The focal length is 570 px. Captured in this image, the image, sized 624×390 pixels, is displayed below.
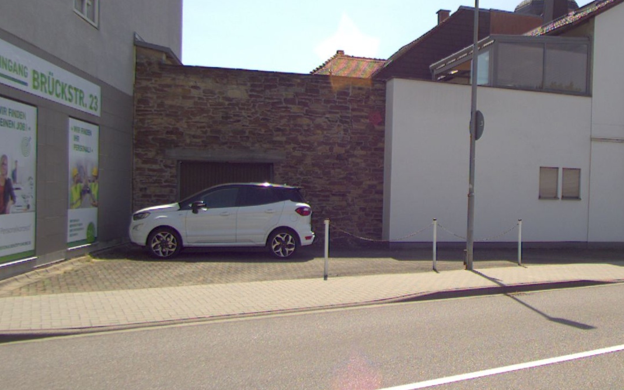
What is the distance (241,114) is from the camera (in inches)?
612

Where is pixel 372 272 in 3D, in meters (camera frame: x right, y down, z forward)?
(1.12, 1.38, 10.54)

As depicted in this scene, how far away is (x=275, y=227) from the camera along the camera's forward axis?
1288 centimetres

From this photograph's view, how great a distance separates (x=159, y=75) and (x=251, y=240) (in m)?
5.24

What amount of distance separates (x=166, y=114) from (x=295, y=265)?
616 cm

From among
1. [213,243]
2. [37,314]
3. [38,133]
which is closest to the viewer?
[37,314]

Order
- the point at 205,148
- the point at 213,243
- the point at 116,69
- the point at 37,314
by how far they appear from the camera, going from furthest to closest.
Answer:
1. the point at 205,148
2. the point at 116,69
3. the point at 213,243
4. the point at 37,314

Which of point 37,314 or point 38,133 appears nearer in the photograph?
point 37,314

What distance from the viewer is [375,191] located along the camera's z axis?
636 inches

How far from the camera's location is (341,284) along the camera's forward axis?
9106 millimetres

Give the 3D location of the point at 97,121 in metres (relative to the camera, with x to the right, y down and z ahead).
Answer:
(-4.62, -1.52, 13.20)

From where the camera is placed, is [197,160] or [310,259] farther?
[197,160]

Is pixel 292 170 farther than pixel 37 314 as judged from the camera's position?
Yes

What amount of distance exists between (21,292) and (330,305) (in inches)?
169

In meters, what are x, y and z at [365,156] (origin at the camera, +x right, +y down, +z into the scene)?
(1.51, -1.04, 16.10)

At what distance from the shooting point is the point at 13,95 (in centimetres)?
964

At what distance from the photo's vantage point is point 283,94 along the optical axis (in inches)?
618

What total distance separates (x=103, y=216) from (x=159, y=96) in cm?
341

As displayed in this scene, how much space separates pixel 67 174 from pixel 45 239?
4.72ft

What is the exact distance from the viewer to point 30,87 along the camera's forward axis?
1018cm

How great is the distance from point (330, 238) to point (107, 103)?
6474 mm

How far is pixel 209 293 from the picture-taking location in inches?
331

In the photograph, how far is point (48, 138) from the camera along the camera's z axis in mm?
10861
